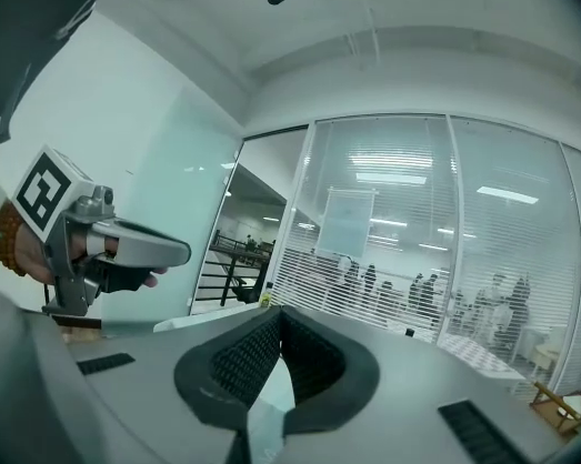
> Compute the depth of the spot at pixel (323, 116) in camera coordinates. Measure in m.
1.27
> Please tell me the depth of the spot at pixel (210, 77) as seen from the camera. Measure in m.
1.39
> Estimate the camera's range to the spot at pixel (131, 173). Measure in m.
1.03
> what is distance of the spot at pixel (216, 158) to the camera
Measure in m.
1.65
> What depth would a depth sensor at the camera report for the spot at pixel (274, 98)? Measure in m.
1.70
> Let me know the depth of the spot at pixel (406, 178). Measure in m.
0.91
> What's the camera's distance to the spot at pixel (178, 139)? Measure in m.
1.29
